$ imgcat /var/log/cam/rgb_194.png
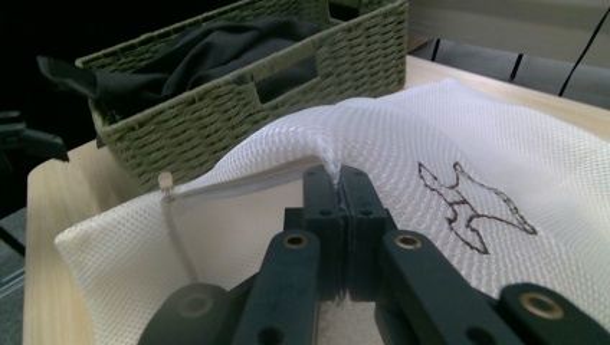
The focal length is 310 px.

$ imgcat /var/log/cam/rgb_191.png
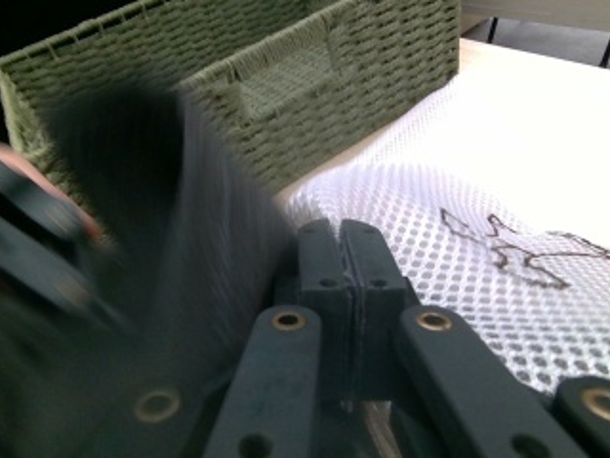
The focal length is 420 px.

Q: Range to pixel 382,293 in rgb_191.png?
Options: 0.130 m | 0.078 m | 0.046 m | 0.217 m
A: 0.078 m
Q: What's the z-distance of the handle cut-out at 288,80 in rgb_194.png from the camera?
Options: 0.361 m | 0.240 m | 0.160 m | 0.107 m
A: 0.361 m
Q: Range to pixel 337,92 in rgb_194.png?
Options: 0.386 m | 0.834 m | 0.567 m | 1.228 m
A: 0.386 m
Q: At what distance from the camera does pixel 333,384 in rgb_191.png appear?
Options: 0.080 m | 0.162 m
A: 0.080 m
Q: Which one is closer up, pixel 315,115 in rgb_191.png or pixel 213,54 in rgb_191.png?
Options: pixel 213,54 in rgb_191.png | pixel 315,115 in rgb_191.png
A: pixel 315,115 in rgb_191.png
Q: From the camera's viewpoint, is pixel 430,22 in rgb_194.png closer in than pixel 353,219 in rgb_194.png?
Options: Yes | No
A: No
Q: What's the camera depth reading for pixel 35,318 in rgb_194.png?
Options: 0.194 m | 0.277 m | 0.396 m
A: 0.277 m
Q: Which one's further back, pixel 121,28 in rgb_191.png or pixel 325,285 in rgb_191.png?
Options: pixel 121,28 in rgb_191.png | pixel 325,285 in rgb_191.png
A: pixel 121,28 in rgb_191.png
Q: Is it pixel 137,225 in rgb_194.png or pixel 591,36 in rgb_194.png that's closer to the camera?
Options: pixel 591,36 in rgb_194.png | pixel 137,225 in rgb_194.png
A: pixel 137,225 in rgb_194.png
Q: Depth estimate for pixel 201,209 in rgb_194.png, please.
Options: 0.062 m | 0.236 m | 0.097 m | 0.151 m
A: 0.151 m
